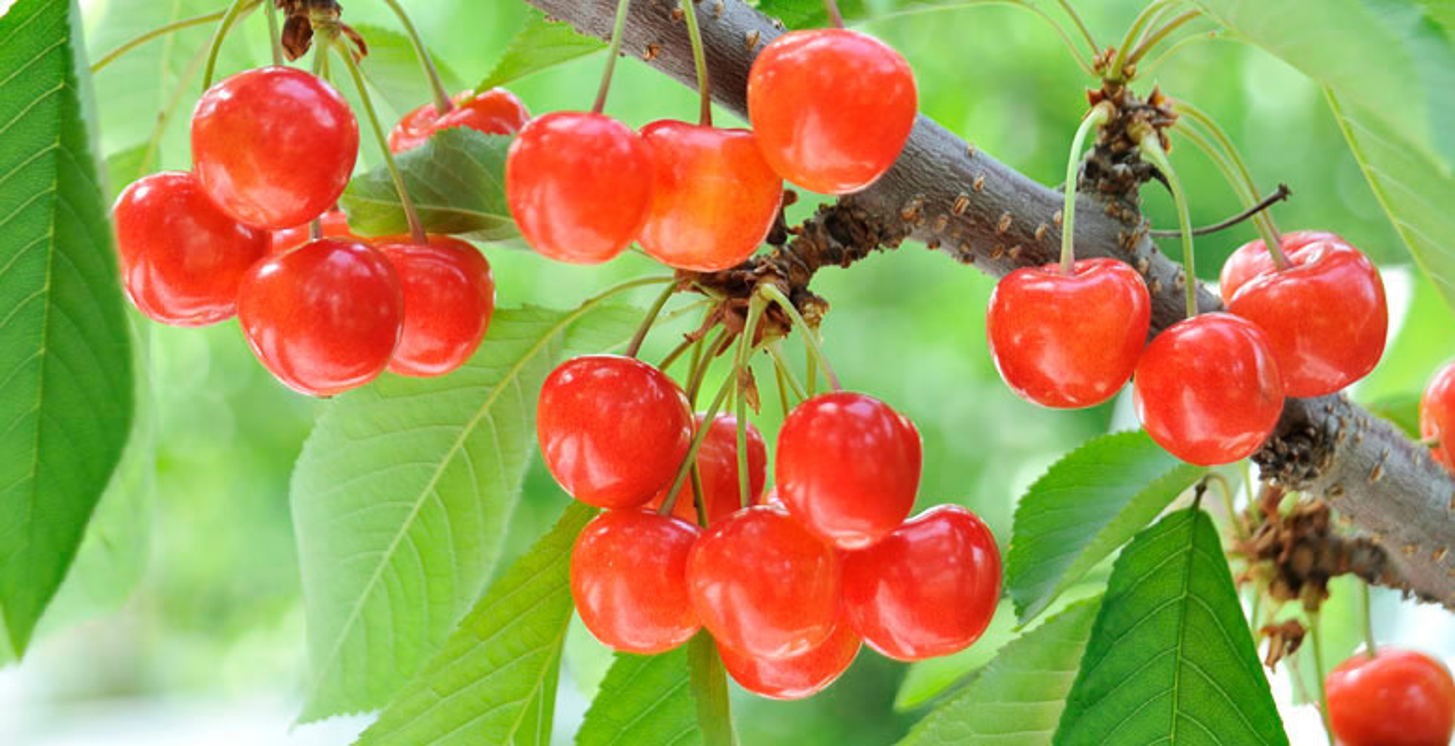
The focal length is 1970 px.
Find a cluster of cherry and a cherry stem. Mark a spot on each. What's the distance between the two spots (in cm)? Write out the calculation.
Cluster of cherry: pixel (769, 545), depth ≈ 26.0 cm
Cherry stem: pixel (383, 144), depth ≈ 27.0 cm
Gap in the image plane ≈ 7.5 cm
Depth gap = 27.0 - 26.0 = 1.0 cm
Distance = √(gap in the image plane² + depth gap²) = √(7.5² + 1.0²) = 7.6 cm
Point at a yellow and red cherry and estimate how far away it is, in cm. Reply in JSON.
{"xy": [181, 250], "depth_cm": 26.8}
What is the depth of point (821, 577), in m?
0.264
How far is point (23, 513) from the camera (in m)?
0.216
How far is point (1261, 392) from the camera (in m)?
0.267
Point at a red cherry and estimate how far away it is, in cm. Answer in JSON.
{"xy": [273, 146], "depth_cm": 25.0}
